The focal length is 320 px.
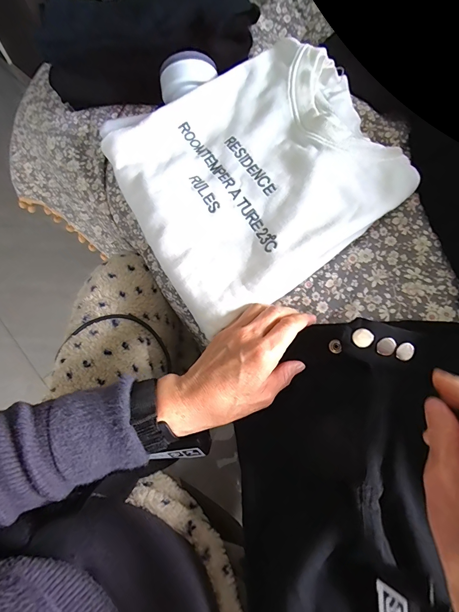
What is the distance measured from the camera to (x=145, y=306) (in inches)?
16.51

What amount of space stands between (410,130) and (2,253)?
3.846 ft

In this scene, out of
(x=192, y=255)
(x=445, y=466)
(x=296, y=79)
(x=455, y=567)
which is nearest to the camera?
(x=455, y=567)

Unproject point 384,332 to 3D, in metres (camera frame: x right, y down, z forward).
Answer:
(0.135, 0.023, 0.283)

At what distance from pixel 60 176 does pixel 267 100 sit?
0.344m

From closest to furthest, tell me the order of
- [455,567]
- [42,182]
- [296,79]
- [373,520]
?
[455,567], [373,520], [296,79], [42,182]

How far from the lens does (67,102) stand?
1.602 ft

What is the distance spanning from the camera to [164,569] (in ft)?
1.019

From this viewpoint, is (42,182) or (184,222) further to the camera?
(42,182)

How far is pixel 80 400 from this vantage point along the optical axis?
264mm

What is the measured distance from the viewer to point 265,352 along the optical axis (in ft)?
0.897

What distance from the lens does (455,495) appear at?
0.651ft

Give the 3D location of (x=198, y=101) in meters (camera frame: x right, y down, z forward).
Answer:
(-0.039, -0.254, 0.403)

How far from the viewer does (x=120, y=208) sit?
17.50 inches

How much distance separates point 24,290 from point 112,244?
65.6cm

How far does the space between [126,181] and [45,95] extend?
0.290 meters

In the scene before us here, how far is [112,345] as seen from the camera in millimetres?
399

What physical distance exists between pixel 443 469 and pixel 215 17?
55.6 centimetres

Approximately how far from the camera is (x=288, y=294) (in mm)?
354

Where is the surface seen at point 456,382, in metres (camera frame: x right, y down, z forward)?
(0.168, 0.057, 0.240)

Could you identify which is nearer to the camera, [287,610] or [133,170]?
[287,610]

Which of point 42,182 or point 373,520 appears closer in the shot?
point 373,520

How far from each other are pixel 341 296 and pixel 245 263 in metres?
0.108
